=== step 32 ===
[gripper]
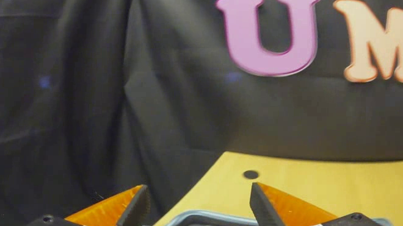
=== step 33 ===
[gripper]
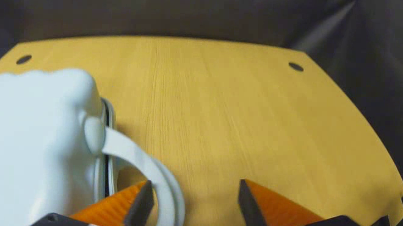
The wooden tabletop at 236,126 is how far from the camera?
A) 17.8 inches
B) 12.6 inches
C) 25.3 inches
B) 12.6 inches
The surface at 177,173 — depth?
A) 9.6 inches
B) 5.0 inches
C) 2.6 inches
A) 9.6 inches
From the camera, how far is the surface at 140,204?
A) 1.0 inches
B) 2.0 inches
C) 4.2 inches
C) 4.2 inches
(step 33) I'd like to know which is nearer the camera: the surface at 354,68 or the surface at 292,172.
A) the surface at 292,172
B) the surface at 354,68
A) the surface at 292,172
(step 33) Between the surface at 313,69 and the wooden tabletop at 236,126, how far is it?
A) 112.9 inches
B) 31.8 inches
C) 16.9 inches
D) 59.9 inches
C) 16.9 inches
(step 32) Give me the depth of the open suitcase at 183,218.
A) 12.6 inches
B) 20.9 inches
A) 12.6 inches
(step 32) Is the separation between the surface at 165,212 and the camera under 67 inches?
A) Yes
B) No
A) Yes
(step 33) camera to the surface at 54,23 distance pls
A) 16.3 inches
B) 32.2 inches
A) 16.3 inches
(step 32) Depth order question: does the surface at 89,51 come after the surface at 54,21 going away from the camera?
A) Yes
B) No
A) Yes
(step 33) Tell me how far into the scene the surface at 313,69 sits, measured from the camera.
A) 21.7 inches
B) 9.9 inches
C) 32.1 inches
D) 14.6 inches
A) 21.7 inches
